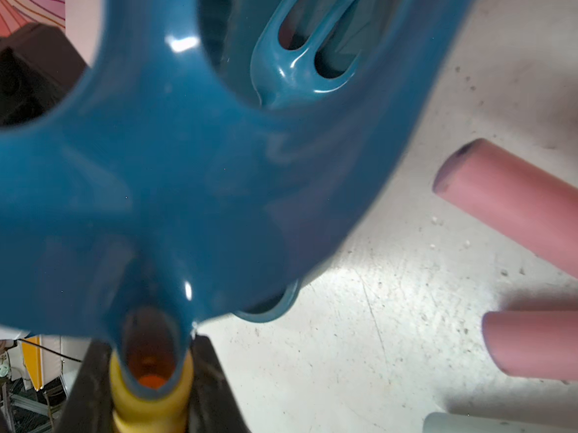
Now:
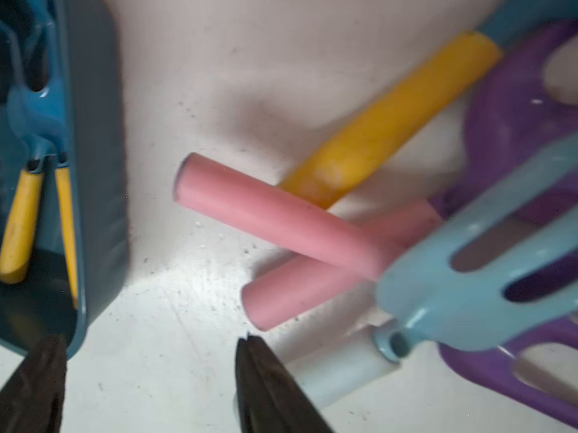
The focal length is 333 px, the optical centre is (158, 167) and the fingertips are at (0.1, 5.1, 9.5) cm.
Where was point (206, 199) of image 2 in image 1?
[493, 202]
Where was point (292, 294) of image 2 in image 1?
out of view
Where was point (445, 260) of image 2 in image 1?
out of view
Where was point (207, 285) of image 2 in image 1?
[423, 290]
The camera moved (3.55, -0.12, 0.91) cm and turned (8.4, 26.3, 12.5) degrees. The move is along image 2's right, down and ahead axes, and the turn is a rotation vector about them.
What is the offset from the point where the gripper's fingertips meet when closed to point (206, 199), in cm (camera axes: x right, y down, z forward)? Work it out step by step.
Match in image 1: (493, 202)
Lens distortion: small
Corrected for the turn = (493, 202) rotated by (-8.4, -26.3, -12.5) degrees = (278, 195)
Disparity in x = 278 - 206 = 72 px
Pixels from centre = 278 - 158 = 120 px
Depth = (focal length * move right - pixels from centre * move ahead) / disparity = (333 * 3.55 - 120 * 0.91) / 72 = (1182.15 - 109.2) / 72 = 1072.95 / 72 = 14.9 cm
Right of the camera = (x - centre x) * depth / focal length = (206 - 158) * 14.9 / 333 = 2.1 cm
Down from the camera = (y - centre y) * depth / focal length = (199 - 167) * 14.9 / 333 = 1.4 cm
Offset = (right, down, depth) - fingertips = (2.1, 1.4, 14.9) - (0.1, 5.1, 9.5) = (2.0, -3.7, 5.4) cm
Would the fingertips close on that exact spot? no
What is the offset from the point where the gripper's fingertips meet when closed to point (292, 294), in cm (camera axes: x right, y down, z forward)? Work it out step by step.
Match in image 1: out of view, so can't triangulate
Depth ~ 17.2 cm
Right of the camera ~ 7.0 cm
Down from the camera ~ 6.1 cm
Offset = (right, down, depth) - fingertips = (7.0, 6.1, 17.2) - (0.1, 5.1, 9.5) = (6.9, 1.0, 7.7) cm
Would the fingertips close on that exact spot? no
